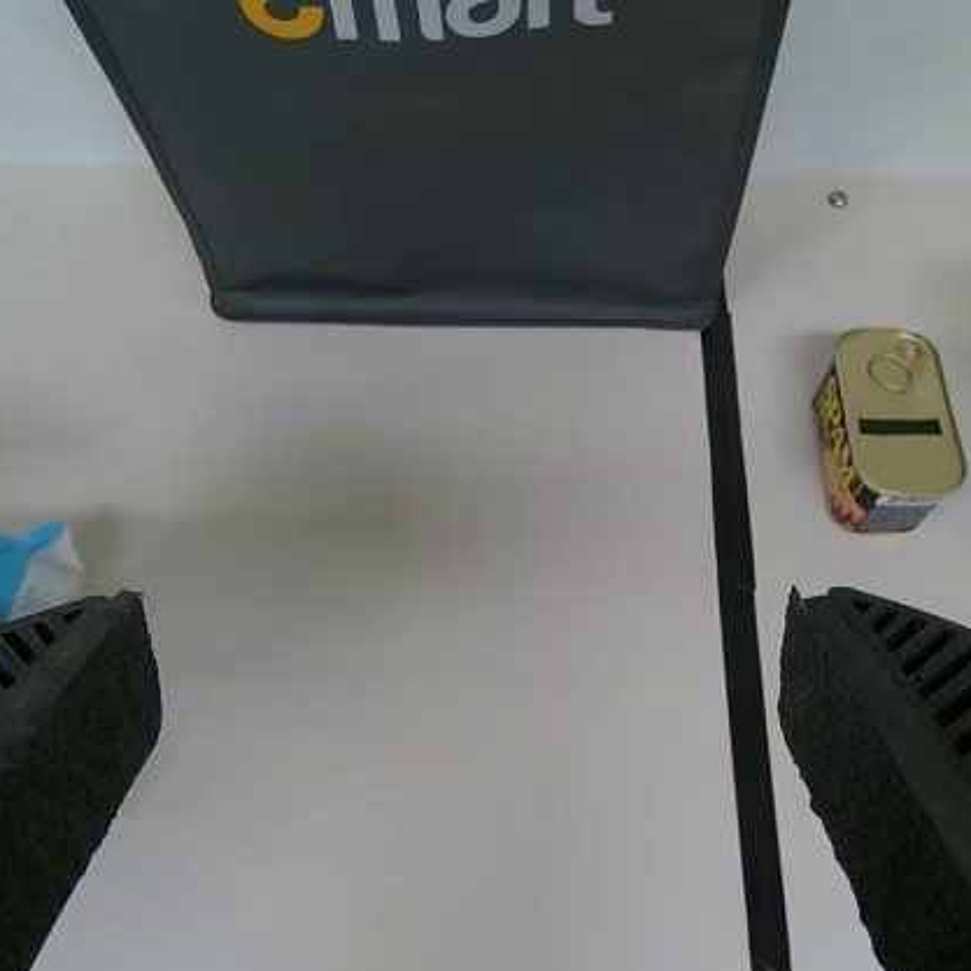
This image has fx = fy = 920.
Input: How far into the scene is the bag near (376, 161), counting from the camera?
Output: 0.448 metres.
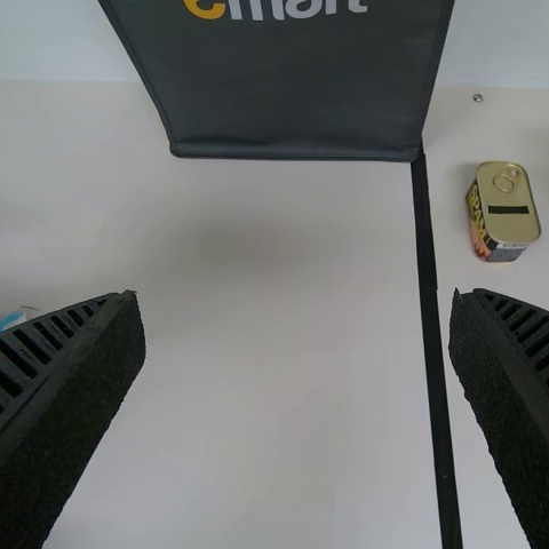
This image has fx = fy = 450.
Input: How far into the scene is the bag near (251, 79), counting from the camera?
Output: 0.447 metres.
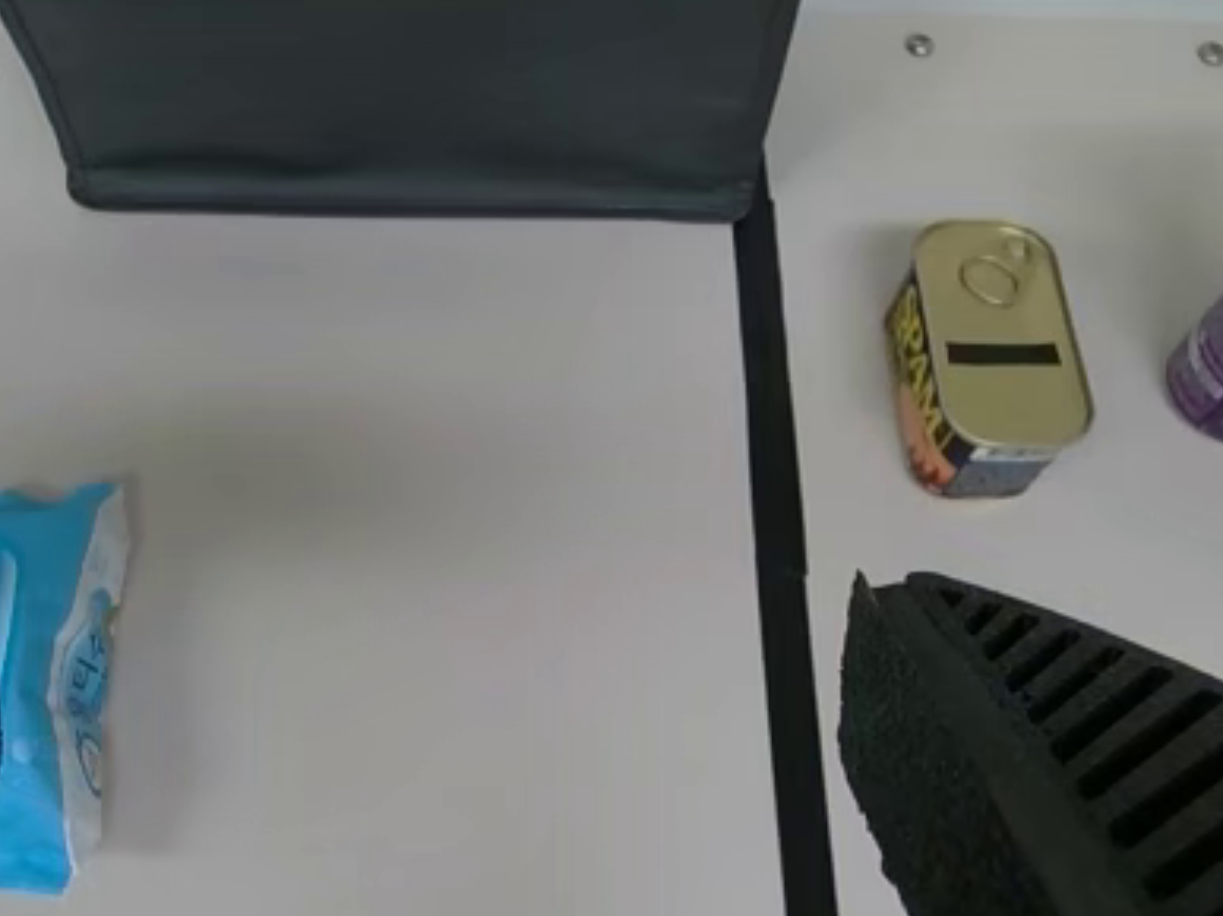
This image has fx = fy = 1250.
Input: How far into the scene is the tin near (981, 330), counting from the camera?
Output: 0.469 metres.
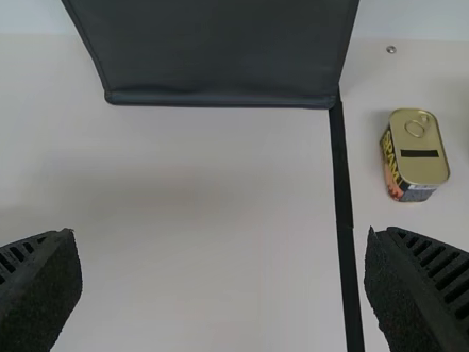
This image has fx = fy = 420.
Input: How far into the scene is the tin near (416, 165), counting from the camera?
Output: 0.458 metres.
